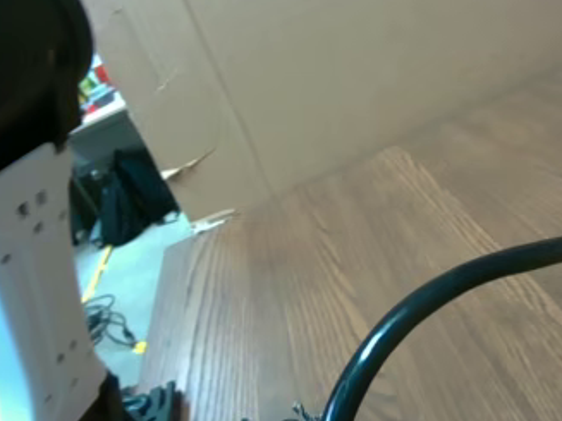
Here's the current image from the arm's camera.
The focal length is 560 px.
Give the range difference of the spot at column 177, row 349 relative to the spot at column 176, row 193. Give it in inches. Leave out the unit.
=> -10.8
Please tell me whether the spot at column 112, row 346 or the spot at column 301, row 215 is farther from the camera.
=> spot at column 112, row 346
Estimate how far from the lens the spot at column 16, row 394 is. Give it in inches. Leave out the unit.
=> 12.6
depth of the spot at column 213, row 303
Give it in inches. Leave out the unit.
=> 28.4
